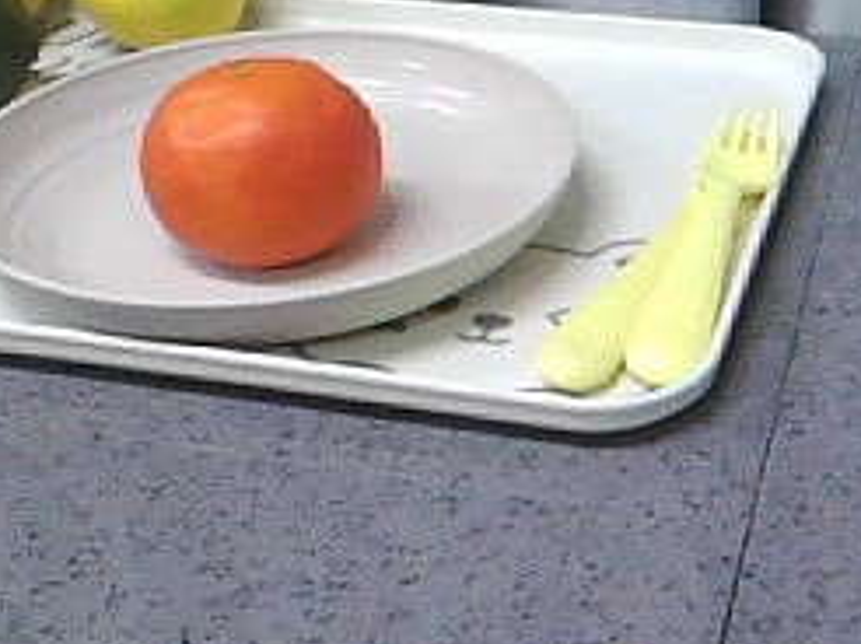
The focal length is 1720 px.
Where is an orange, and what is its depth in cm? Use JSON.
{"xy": [257, 152], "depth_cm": 49.4}
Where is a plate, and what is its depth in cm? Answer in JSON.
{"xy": [47, 204], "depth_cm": 57.4}
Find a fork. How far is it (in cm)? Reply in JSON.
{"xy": [740, 166], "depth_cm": 56.4}
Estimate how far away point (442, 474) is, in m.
0.45
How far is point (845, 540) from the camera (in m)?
0.42
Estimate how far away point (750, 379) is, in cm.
47.9
